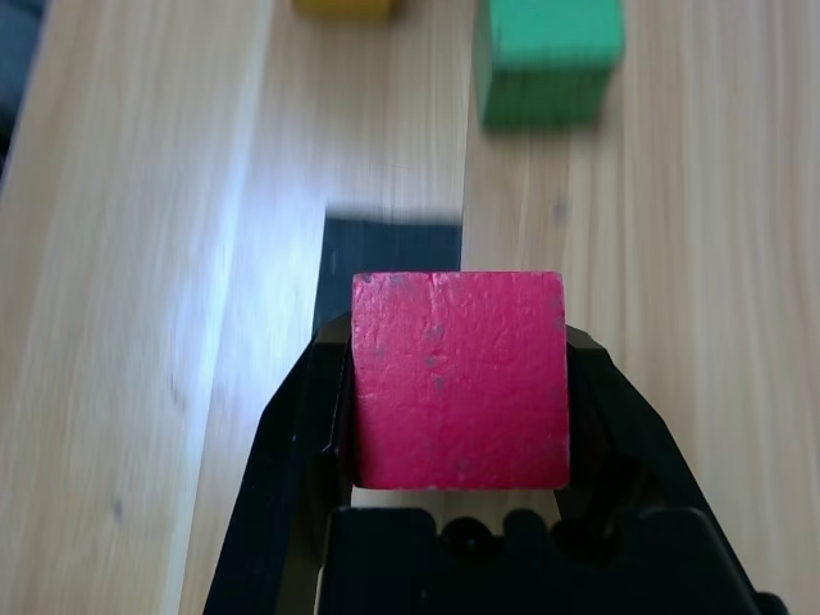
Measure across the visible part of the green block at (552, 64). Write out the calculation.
Physical size ≈ 4.9 cm
Edges: (474, 64), (616, 64)
Size in the image = 616 − 474 = 142 px
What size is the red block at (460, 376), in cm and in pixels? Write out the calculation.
Physical size ≈ 4.1 cm
Edges: (460, 273), (460, 488)
Size in the image = 488 − 273 = 215 px
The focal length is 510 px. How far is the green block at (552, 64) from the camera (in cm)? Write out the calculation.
Depth = focal length × physical size ÷ size in the image = 510 × 4.9 ÷ 142 = 17.6 cm
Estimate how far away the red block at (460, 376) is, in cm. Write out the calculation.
Depth = focal length × physical size ÷ size in the image = 510 × 4.1 ÷ 215 = 9.7 cm
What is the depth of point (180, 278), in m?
0.182
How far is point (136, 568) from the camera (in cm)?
15.2
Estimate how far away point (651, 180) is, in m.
0.181
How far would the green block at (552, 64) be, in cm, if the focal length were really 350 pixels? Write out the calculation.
Depth = focal length × physical size ÷ size in the image = 350 × 4.9 ÷ 142 = 12.1 cm
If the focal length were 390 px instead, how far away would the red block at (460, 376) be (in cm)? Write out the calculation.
Depth = focal length × physical size ÷ size in the image = 390 × 4.1 ÷ 215 = 7.4 cm
